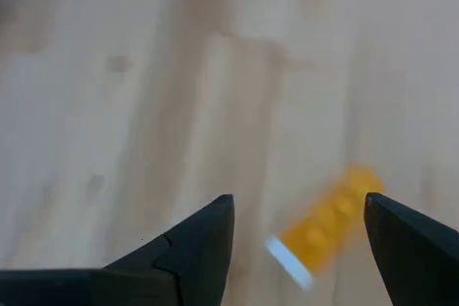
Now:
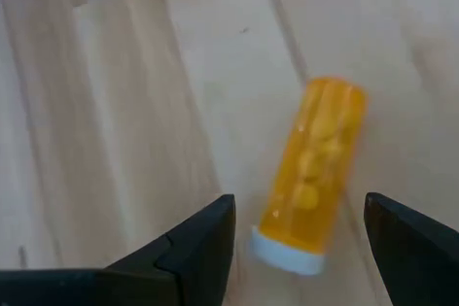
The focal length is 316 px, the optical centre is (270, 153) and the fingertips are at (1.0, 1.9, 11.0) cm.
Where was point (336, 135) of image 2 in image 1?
[352, 207]
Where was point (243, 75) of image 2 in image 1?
[308, 139]
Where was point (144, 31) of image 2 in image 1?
[259, 76]
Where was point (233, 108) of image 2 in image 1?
[291, 157]
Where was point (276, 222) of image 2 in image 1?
[292, 240]
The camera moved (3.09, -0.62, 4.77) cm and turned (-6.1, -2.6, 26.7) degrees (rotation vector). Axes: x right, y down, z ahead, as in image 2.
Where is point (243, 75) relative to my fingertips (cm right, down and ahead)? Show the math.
Same point in image 1: (308, 139)
Lens distortion: small
Without the rotation = (308, 139) rotated by (6.1, 2.6, -26.7) degrees = (304, 87)
Parallax in x = 304 − 243 = 61 px
Pixels from centre = 304 − 270 = 34 px
Depth = (focal length × move right − pixels from centre × move ahead) ÷ parallax = (316 × 3.09 − 34 × 4.77) ÷ 61 = (976.44 − 162.18) ÷ 61 = 814.26 ÷ 61 = 13.3 cm
Right of the camera = (x − centre x) × depth ÷ focal length = (243 − 270) × 13.3 ÷ 316 = -1.1 cm
Down from the camera = (y − centre y) × depth ÷ focal length = (75 − 153) × 13.3 ÷ 316 = -3.3 cm
From the fingertips = (right, down, depth) − fingertips = (-1.1, -3.3, 13.3) − (1.0, 1.9, 11.0) = (-2.1, -5.2, 2.3) cm
Would closing now pinch that exact spot? no
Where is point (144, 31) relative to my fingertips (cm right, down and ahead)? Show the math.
Same point in image 1: (259, 76)
Lens distortion: small
Without the rotation = (259, 76) rotated by (6.1, 2.6, -26.7) degrees = (231, 51)
Parallax in x = 231 − 144 = 87 px
Pixels from centre = 231 − 270 = -39 px
Depth = (focal length × move right − pixels from centre × move ahead) ÷ parallax = (316 × 3.09 − (-39) × 4.77) ÷ 87 = (976.44 − (-186.03)) ÷ 87 = 1162.47 ÷ 87 = 13.4 cm
Right of the camera = (x − centre x) × depth ÷ focal length = (144 − 270) × 13.4 ÷ 316 = -5.3 cm
Down from the camera = (y − centre y) × depth ÷ focal length = (31 − 153) × 13.4 ÷ 316 = -5.2 cm
From the fingertips = (right, down, depth) − fingertips = (-5.3, -5.2, 13.4) − (1.0, 1.9, 11.0) = (-6.3, -7.1, 2.4) cm
Would closing now pinch that exact spot? no
